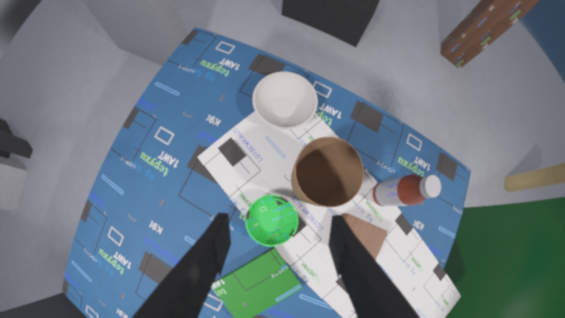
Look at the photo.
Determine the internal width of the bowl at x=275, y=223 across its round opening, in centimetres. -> 8.0
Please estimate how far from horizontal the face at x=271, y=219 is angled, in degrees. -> 0
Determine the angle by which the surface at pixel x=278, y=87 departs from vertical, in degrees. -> 51
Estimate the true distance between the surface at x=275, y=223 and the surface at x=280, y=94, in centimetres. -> 23.9
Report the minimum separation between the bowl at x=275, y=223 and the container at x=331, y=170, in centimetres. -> 1.6
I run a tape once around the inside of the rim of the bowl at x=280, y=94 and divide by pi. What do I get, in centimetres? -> 10.9
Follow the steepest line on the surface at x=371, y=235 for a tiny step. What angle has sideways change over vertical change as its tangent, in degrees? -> 90
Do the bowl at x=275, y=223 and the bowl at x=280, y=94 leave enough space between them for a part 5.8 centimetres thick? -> Yes
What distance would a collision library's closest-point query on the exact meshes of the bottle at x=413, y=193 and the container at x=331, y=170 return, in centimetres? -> 6.5
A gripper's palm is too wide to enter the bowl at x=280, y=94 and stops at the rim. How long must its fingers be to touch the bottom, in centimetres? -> 3.3
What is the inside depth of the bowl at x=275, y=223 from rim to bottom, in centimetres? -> 2.9
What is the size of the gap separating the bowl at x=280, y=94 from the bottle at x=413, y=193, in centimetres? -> 17.3
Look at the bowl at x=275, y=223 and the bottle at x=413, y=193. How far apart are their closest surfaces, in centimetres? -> 15.1
